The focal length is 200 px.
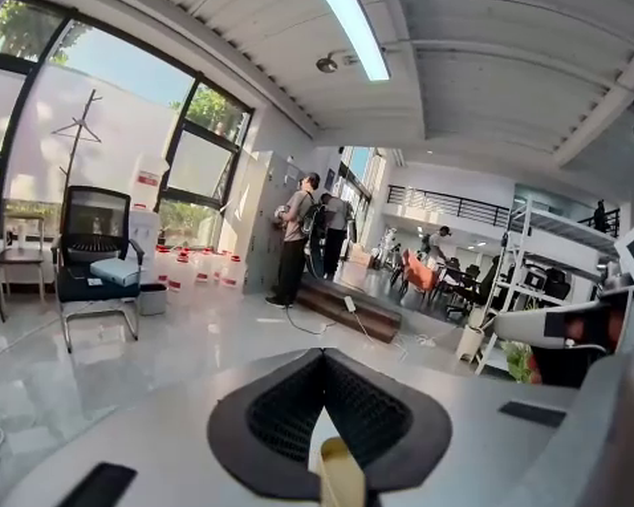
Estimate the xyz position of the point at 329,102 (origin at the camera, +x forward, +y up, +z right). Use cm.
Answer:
(238.8, 209.9, 16.7)

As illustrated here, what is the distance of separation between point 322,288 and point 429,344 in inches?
62.05

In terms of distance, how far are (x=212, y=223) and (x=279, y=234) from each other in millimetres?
929

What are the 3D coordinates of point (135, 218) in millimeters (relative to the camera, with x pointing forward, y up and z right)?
(1280, 283, -1457)

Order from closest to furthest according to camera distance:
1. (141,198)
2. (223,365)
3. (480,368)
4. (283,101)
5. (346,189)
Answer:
(223,365) < (141,198) < (480,368) < (283,101) < (346,189)

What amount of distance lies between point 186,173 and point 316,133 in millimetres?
2215

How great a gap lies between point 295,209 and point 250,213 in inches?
22.91

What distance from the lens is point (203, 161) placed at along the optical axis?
215.1cm

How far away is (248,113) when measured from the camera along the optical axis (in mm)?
2392

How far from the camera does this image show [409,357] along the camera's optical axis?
176.2 centimetres

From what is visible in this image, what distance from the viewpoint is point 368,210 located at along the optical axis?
183.79 inches

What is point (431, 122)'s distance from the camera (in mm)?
2121

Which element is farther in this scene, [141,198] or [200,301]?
[200,301]

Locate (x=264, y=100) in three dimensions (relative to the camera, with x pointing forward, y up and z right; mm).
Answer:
(2241, 2046, -706)

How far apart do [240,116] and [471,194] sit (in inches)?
192.41

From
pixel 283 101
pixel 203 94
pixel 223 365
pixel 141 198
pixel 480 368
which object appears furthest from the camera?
pixel 283 101

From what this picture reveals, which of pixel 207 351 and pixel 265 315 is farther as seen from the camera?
pixel 265 315

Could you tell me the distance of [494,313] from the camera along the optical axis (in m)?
1.850

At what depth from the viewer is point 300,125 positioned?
2805 millimetres

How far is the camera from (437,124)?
2.105 m

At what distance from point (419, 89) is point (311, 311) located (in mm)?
2712

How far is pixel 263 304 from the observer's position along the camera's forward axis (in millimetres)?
2248
